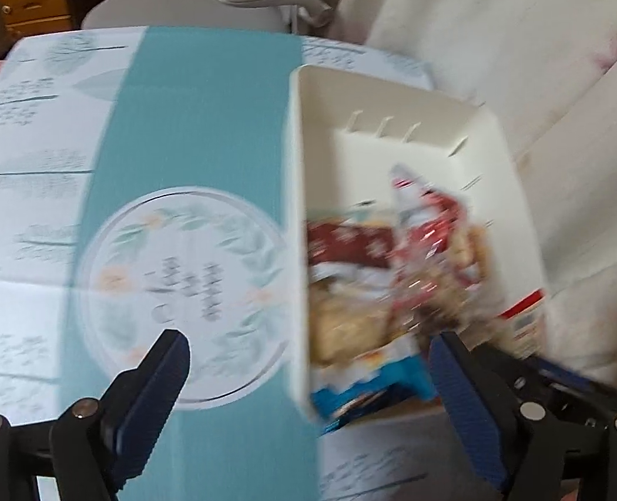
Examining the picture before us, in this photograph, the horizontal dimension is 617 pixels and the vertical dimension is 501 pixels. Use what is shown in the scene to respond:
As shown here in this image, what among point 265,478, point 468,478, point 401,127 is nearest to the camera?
point 265,478

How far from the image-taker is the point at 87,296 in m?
0.276

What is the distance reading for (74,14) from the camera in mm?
917

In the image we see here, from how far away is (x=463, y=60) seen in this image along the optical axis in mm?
425

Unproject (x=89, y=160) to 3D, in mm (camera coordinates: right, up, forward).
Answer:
(-229, 93, 320)

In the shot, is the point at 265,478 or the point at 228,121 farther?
the point at 228,121

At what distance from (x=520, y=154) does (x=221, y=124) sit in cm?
32.4

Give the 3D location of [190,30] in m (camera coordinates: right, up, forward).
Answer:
(-0.165, 0.309, 0.420)

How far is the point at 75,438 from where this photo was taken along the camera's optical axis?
61 millimetres

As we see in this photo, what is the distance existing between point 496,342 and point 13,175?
1.664 ft

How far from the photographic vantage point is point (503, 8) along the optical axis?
1.078ft

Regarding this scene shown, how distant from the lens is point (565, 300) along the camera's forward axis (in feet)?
0.889

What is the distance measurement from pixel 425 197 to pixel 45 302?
13.61 inches

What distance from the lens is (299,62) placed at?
1.439 ft

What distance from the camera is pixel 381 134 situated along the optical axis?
0.405m

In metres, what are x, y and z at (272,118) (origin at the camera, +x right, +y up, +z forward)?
(-0.040, 0.150, 0.391)

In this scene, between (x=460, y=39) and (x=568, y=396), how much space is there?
48.4 cm

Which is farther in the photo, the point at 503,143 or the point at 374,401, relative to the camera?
the point at 503,143

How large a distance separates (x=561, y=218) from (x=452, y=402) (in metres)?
0.283

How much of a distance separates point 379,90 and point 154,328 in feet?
1.046

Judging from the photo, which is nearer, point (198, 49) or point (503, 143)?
point (503, 143)

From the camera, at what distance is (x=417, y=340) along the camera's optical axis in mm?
245

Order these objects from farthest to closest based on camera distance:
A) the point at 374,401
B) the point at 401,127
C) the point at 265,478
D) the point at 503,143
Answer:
the point at 401,127 → the point at 503,143 → the point at 265,478 → the point at 374,401
